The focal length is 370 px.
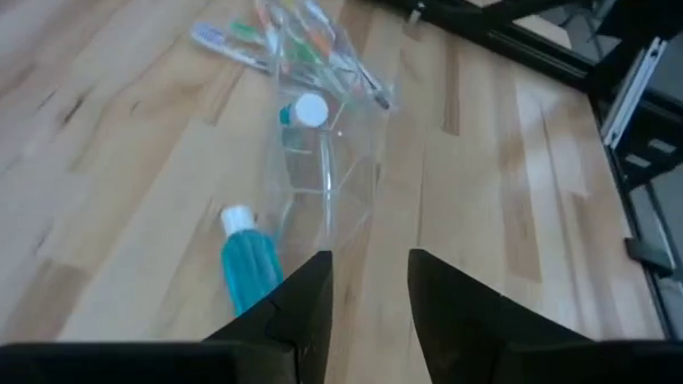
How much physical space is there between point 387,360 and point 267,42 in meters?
0.332

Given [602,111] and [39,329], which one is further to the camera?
[602,111]

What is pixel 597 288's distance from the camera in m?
0.366

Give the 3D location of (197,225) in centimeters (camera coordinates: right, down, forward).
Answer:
(-10.5, 2.4, 27.1)

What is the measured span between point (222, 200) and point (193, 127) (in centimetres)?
7.5

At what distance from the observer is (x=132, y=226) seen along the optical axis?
0.837 ft

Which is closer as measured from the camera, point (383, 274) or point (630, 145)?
point (383, 274)

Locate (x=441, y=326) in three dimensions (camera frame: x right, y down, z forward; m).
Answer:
(0.022, 0.029, 0.080)

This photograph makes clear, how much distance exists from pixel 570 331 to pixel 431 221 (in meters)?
0.285

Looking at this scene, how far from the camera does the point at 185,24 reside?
379 mm

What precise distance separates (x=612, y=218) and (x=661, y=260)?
2.54 inches

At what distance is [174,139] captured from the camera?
0.303m

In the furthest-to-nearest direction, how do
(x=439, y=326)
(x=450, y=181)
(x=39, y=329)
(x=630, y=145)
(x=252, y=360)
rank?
(x=630, y=145) > (x=450, y=181) > (x=39, y=329) > (x=439, y=326) > (x=252, y=360)

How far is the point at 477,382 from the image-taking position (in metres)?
0.065

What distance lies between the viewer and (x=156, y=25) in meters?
0.365

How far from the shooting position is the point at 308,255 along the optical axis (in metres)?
0.287

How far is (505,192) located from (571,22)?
435 mm

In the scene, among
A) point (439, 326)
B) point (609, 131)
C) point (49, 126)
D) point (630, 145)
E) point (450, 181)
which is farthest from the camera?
point (630, 145)

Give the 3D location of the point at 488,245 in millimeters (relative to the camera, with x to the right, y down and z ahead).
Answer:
(140, 51, 351)

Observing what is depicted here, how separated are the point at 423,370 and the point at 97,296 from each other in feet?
0.736

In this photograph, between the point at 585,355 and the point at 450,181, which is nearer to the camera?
the point at 585,355

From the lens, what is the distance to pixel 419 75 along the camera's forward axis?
1.515ft

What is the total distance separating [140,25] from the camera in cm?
35.8
